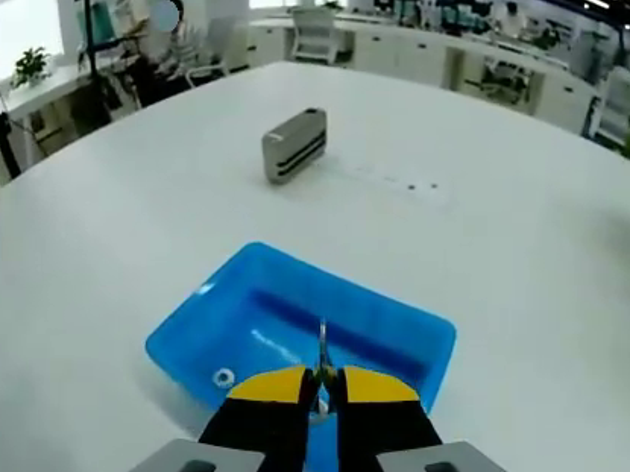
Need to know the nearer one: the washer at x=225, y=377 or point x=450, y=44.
The washer at x=225, y=377, by the look of it.
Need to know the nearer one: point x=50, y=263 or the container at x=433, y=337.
The container at x=433, y=337, by the look of it.
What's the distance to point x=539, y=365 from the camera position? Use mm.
Roughly 208 millimetres from the viewpoint.
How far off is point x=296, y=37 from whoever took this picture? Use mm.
Maybe 2551 millimetres.
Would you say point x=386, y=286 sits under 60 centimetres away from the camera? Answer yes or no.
yes
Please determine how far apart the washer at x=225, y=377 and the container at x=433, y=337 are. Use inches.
About 5.9 inches, straight-line.
